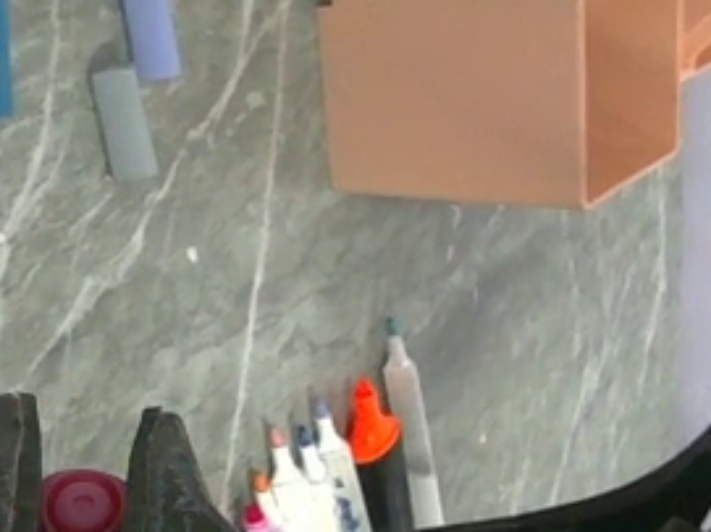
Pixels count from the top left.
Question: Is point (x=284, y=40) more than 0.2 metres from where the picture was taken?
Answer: Yes.

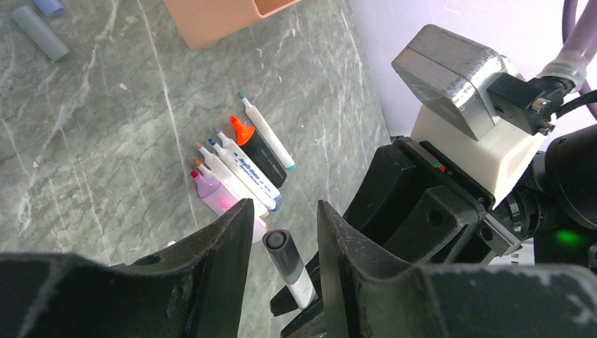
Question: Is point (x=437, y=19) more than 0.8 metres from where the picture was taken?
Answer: No.

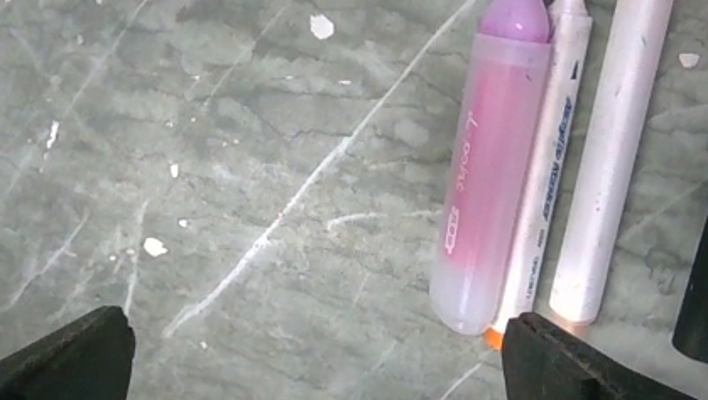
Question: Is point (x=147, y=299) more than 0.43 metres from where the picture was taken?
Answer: No.

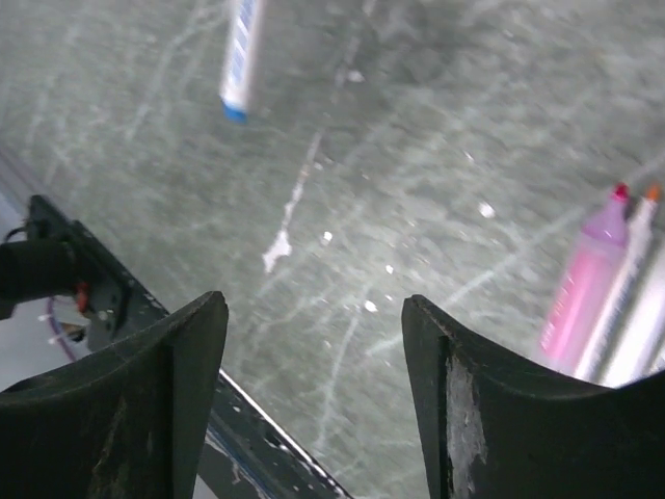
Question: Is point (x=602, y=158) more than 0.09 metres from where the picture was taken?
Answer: Yes.

